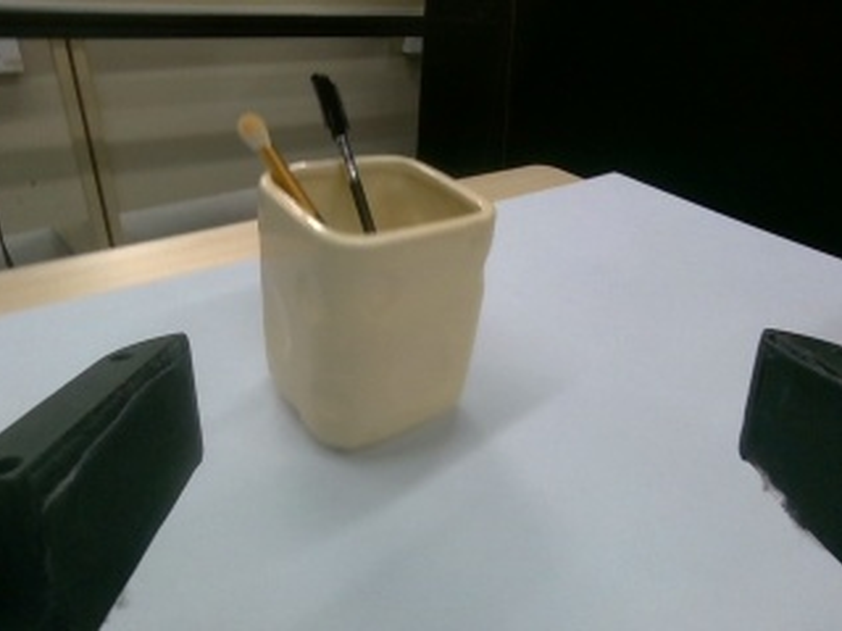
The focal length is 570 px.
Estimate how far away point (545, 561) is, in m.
0.225
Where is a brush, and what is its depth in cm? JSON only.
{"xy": [251, 124], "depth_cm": 23.1}
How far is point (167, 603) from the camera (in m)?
0.198
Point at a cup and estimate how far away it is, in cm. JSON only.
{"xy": [372, 295], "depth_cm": 21.2}
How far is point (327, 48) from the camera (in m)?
1.538
